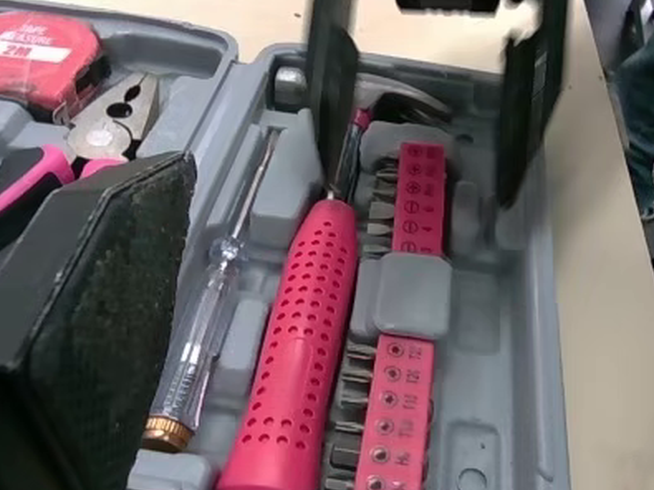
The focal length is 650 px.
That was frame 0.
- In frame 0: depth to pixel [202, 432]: 6.8 in
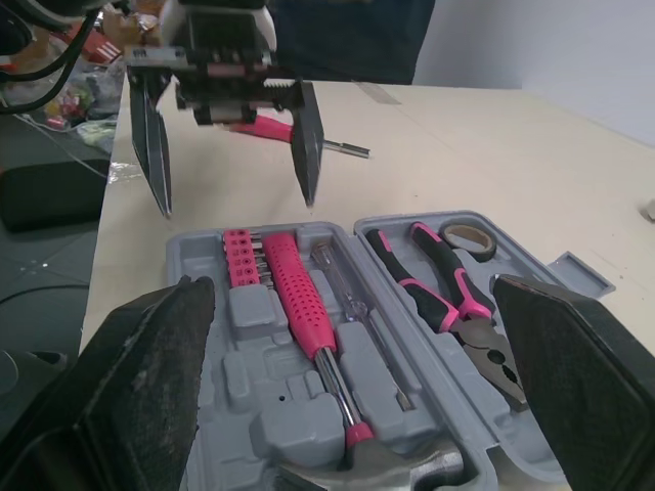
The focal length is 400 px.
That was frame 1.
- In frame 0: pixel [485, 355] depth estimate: 7.6 in
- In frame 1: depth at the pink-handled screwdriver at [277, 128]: 17.8 in
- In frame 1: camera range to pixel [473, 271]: 11.0 in
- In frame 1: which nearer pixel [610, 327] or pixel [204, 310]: pixel [610, 327]
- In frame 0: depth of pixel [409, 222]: 8.3 in
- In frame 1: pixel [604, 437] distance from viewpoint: 2.5 in
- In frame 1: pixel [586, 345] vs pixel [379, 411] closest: pixel [586, 345]
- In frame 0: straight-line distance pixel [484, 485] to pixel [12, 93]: 8.3 in
